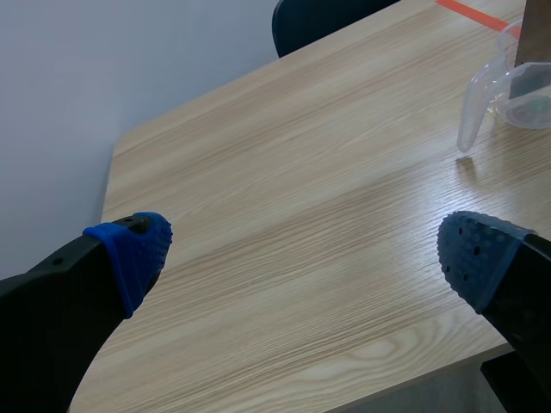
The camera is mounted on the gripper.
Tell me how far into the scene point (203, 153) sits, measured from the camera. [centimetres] About 53.4 centimetres.
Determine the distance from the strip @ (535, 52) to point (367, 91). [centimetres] About 21.8 centimetres.
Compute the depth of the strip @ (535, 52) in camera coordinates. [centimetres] About 30.0 centimetres.
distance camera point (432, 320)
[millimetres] About 273 millimetres.
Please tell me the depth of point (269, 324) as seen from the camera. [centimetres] About 31.9 centimetres.
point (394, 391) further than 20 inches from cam No.
